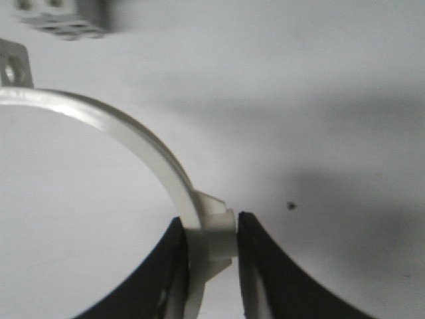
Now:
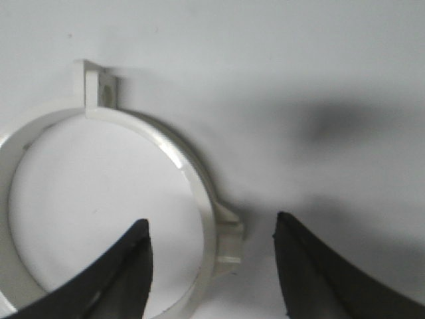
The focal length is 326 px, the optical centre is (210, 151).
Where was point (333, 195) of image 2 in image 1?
out of view
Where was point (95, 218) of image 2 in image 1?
out of view
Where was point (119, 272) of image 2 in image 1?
on the gripper
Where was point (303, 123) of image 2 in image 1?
out of view
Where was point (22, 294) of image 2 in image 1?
out of view
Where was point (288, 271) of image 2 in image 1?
on the gripper
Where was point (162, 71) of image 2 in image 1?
out of view
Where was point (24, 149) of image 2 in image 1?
out of view
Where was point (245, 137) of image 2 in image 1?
out of view
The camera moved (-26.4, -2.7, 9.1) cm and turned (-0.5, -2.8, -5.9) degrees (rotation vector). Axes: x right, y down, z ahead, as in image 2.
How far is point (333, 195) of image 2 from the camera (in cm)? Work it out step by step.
Match in image 1: out of view, so can't triangulate
Estimated depth: about 15.4 cm
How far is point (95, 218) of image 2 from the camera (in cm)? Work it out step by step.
Match in image 1: out of view, so can't triangulate
Estimated depth: about 17.4 cm
